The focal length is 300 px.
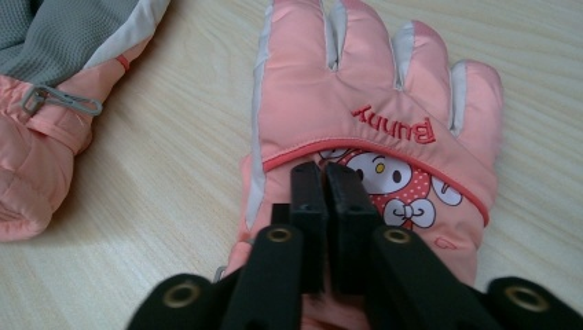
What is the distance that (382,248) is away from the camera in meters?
0.07

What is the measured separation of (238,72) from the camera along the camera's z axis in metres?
0.18

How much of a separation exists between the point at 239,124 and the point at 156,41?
9.3cm

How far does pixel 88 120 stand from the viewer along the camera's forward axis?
15.5 cm

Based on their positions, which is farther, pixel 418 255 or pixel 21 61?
pixel 21 61

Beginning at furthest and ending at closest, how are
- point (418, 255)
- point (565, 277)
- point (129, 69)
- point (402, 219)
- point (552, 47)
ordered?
1. point (129, 69)
2. point (552, 47)
3. point (565, 277)
4. point (402, 219)
5. point (418, 255)

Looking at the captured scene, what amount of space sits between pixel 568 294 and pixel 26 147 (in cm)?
22.7

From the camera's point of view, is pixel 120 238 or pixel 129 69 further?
pixel 129 69

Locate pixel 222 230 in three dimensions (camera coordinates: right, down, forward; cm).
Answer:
(-3.2, 3.1, 14.0)

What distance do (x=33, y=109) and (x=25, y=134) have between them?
0.044 ft

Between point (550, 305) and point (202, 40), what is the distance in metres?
0.20

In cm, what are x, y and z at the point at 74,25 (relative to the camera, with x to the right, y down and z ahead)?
(-11.7, -7.5, 16.0)

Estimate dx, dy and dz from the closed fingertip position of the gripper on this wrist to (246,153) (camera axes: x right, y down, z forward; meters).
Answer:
(-0.032, -0.012, 0.043)

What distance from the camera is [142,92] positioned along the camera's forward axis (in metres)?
0.18

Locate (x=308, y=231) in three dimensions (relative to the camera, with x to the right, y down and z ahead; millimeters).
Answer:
(4, 17, 75)

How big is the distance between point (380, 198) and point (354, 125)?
0.085 ft

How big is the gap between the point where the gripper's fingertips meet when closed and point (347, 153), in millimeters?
17

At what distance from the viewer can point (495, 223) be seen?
12.8cm

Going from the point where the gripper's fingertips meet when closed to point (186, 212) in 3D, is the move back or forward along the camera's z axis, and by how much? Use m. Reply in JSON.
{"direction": "forward", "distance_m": 0.034}

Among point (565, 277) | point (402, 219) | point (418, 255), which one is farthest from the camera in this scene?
point (565, 277)

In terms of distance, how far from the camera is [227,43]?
19.0cm

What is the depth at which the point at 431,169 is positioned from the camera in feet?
0.32

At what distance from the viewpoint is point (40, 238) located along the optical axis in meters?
0.15

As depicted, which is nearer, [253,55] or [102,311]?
[102,311]

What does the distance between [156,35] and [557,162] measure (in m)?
0.24

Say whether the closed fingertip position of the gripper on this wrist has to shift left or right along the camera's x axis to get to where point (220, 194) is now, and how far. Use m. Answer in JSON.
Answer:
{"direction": "left", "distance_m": 0.044}

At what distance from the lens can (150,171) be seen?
158 millimetres
